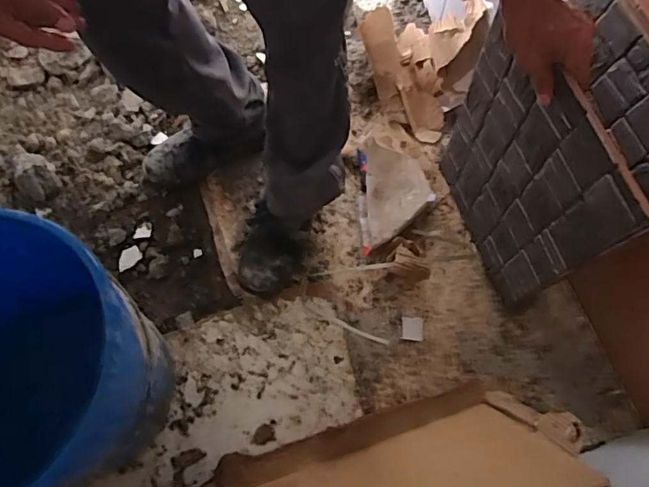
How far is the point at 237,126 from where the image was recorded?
34.33 inches

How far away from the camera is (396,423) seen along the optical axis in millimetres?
836

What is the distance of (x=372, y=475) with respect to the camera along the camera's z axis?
728 millimetres

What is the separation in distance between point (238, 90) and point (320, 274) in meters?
0.345

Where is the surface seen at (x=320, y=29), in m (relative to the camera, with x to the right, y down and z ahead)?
(-0.004, -0.259, 0.614)

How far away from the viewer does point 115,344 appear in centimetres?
54.4

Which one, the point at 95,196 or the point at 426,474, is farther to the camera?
the point at 95,196

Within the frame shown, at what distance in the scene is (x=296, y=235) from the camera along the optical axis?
913mm

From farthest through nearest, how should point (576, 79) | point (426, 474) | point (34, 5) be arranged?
point (426, 474)
point (576, 79)
point (34, 5)

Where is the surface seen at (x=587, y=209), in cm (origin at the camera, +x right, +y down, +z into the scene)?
(28.4, -3.7, 54.1)

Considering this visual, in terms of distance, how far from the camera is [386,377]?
86.6cm

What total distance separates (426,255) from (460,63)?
1.235ft

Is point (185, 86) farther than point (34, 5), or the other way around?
point (185, 86)

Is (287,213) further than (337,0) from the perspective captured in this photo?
Yes

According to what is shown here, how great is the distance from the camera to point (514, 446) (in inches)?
27.54

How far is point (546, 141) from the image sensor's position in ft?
1.898

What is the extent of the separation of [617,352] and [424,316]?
0.322m

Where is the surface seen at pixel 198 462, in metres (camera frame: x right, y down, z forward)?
(-0.199, 0.346, 0.820)

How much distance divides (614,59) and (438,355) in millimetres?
523

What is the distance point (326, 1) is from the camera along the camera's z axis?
23.42 inches

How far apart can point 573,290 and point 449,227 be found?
250 millimetres

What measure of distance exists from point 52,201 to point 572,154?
888 millimetres

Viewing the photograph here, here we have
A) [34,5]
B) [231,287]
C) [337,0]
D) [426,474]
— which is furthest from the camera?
[231,287]
